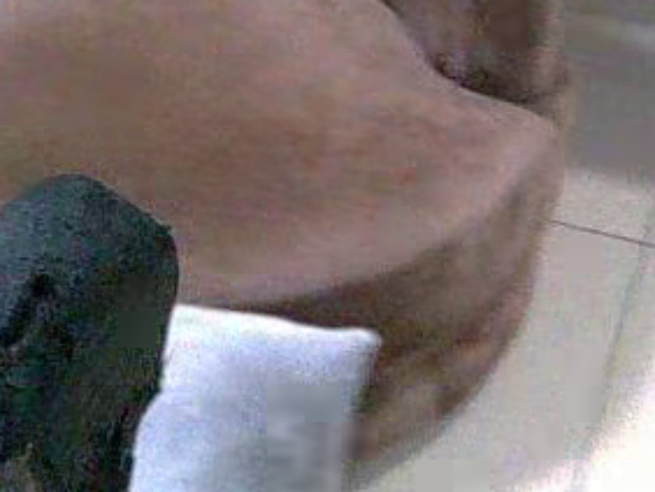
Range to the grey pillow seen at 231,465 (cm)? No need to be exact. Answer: 63
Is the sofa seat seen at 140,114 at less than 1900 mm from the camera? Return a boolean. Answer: True
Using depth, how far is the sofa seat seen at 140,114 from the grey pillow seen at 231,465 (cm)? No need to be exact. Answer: 30
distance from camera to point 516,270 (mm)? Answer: 847
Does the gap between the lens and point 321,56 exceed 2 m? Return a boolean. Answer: False
